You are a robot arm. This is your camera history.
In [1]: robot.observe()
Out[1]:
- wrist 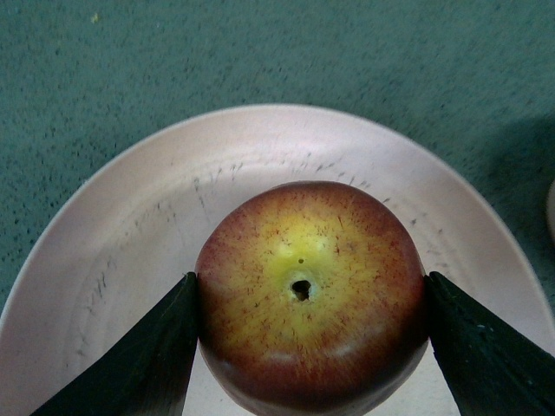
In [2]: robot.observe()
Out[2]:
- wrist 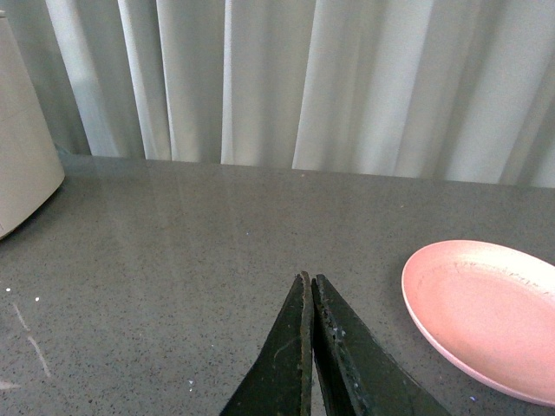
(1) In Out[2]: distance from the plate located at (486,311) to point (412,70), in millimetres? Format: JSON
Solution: {"estimate_mm": 406}
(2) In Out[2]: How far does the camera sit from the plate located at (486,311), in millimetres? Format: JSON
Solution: {"estimate_mm": 399}
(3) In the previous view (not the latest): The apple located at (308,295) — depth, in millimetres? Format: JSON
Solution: {"estimate_mm": 88}
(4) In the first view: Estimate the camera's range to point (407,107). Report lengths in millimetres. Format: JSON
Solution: {"estimate_mm": 228}
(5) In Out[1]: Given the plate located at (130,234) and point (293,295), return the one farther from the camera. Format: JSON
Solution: {"estimate": "plate located at (130,234)"}
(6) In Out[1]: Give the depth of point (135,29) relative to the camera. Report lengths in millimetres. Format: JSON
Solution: {"estimate_mm": 248}
